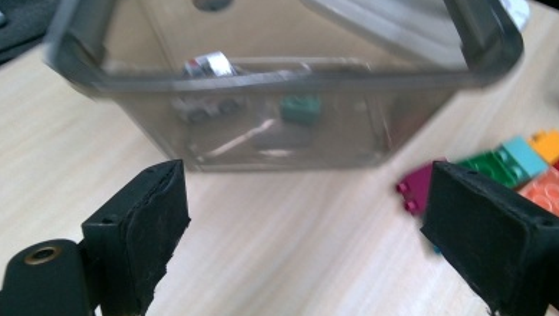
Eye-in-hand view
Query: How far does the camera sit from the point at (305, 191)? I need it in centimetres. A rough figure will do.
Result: 26 centimetres
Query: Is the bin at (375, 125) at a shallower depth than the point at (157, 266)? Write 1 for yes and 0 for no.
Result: 0
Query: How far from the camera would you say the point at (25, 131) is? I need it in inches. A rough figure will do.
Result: 11 inches
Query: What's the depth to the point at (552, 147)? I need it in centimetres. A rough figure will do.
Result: 24 centimetres
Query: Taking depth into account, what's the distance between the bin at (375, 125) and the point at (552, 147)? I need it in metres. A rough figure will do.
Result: 0.16 metres
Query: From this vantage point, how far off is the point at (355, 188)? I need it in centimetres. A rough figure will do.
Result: 26 centimetres
